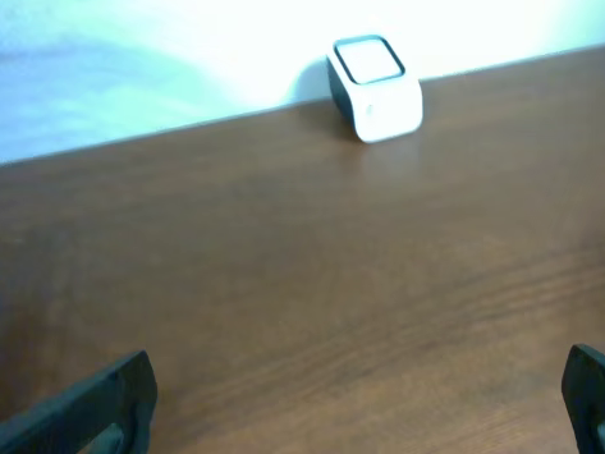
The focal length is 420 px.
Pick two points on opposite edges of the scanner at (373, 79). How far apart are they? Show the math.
True size ≈ 13.5 cm
Edges: (362, 36), (388, 138)
Apparent size = √((388 − 362)² + (138 − 36)²) = 105 px
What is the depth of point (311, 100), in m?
0.601
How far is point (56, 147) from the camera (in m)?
0.524
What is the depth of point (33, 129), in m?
0.504
